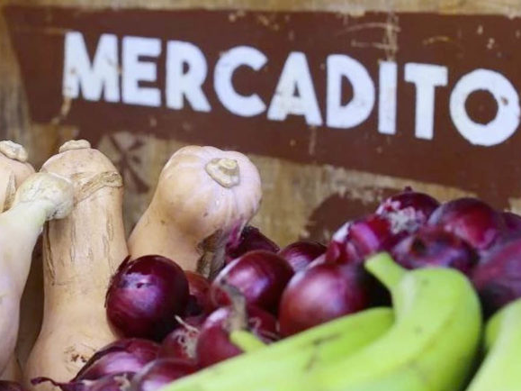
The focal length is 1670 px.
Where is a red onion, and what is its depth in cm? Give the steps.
Location: (324, 295)
Endpoints: (279, 315), (369, 277)
Size in the image = sqrt((369 - 279)^2 + (315 - 277)^2) = 98 px
True size ≈ 7.2 cm
Depth = focal length * true size / size in the image = 1670 * 7.2 / 98 = 122.7 cm
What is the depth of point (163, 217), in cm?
164.0
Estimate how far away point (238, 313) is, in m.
1.220
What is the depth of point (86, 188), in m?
1.643
